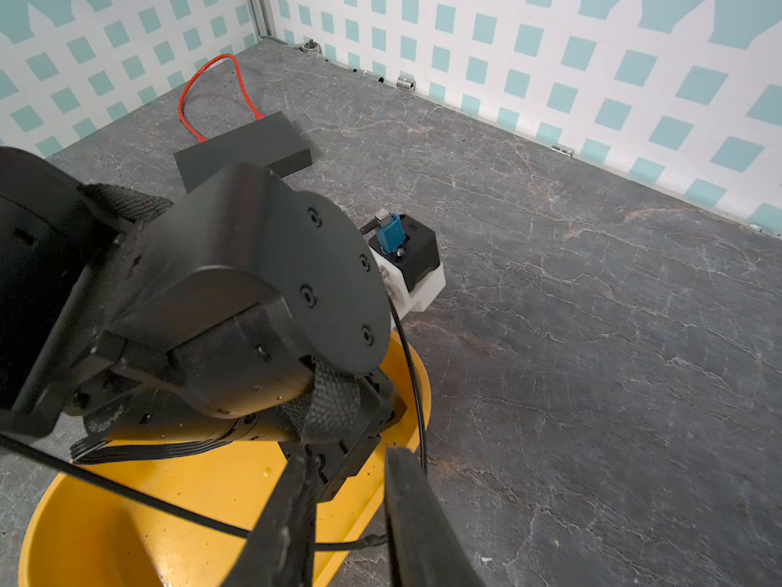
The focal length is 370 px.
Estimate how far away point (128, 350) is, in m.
0.11
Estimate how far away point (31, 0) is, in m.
0.51
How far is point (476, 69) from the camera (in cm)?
52.7
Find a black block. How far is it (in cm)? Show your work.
Pixel: (266, 143)
Edge pixels: (184, 182), (301, 136)
Apparent span = √((301 − 184)² + (182 − 136)²) = 126 px
True span ≈ 15.9 cm
Distance = focal length × true span / apparent span = 370 × 15.9 / 126 = 46.7 cm
